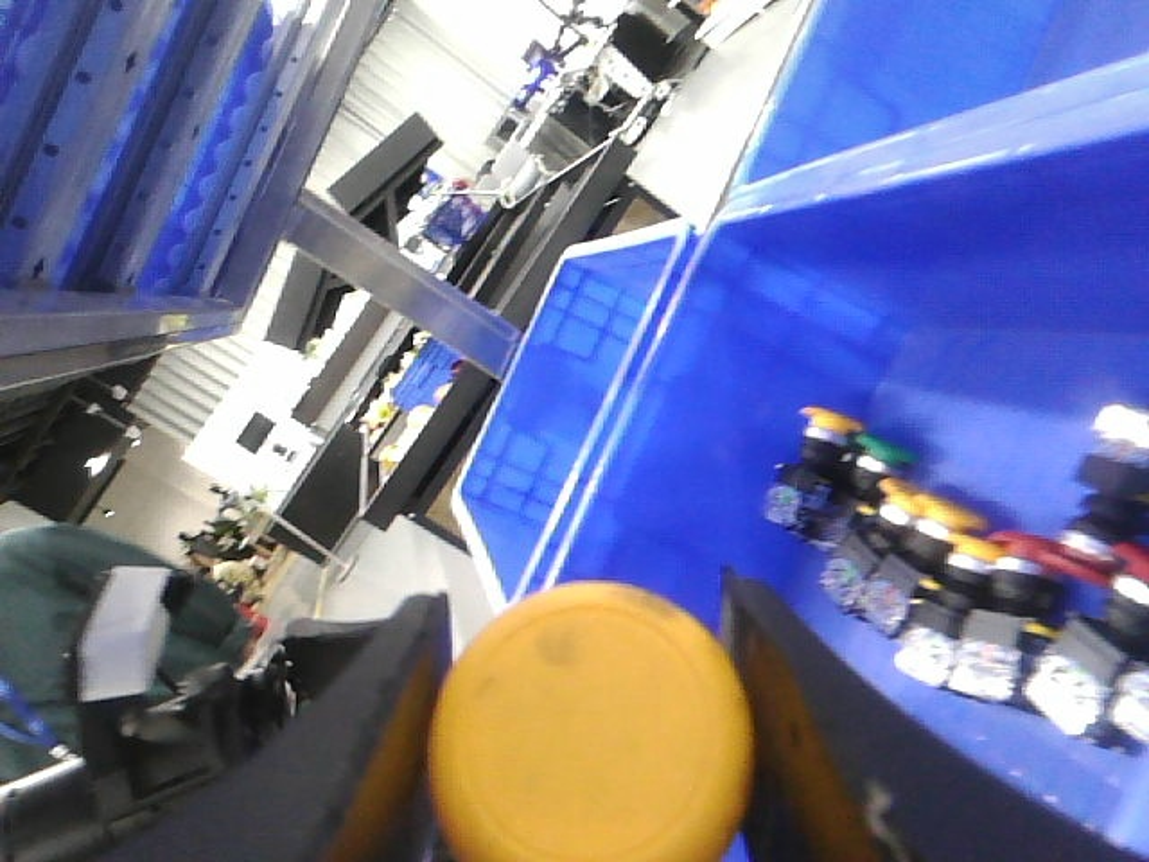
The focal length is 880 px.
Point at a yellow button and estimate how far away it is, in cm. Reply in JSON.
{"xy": [593, 726], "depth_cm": 9.7}
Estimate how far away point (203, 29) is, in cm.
59.7
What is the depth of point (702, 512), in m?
0.590
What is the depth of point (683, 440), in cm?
58.2
